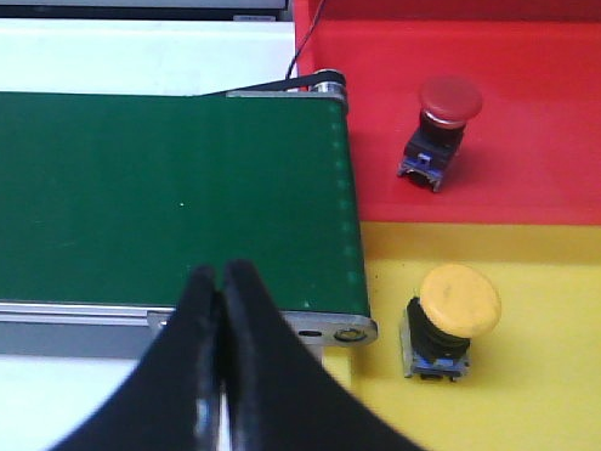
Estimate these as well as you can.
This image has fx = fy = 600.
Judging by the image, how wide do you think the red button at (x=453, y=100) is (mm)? ~37 mm
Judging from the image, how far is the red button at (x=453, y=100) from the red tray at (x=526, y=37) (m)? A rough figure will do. ~0.21 m
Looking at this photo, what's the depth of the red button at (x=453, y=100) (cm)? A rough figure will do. ~37 cm
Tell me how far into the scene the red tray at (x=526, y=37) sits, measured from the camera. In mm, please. ~523 mm
